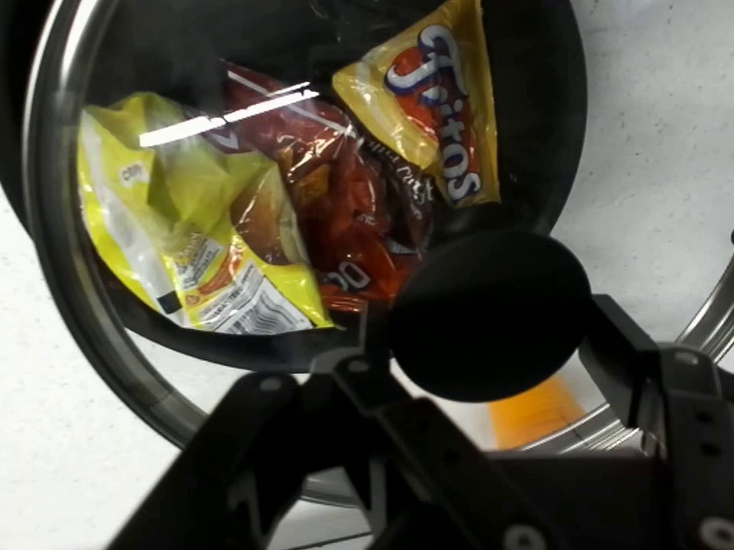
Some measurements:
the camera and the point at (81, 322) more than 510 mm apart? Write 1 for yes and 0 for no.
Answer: 0
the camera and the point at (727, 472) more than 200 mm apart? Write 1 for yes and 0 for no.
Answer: 0
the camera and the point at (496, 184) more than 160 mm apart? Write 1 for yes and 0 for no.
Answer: 1
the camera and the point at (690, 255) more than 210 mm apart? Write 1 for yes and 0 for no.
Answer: 1
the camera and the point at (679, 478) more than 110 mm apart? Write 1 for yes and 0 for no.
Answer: 0
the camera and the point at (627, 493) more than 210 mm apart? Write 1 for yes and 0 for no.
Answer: 0
